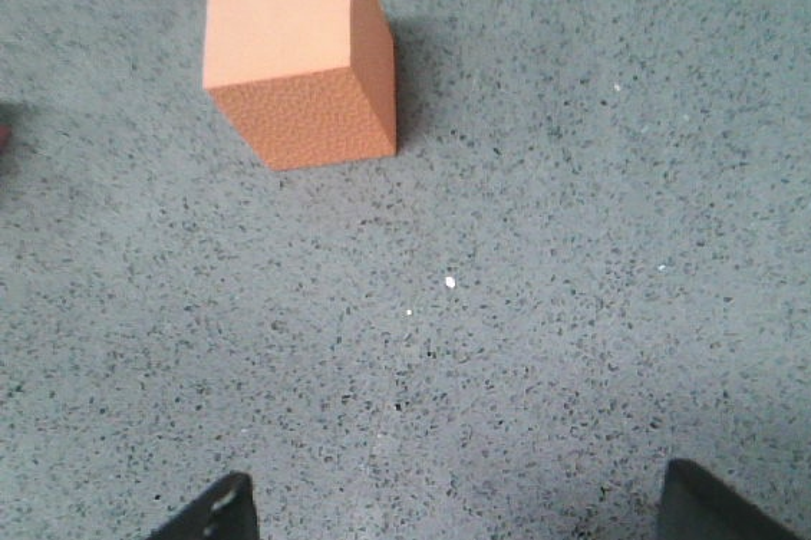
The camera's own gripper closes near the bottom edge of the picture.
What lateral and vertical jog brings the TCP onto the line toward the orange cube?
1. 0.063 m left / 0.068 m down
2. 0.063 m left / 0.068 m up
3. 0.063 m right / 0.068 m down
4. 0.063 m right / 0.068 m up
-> 2
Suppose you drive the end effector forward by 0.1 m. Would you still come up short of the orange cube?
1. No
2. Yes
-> 2
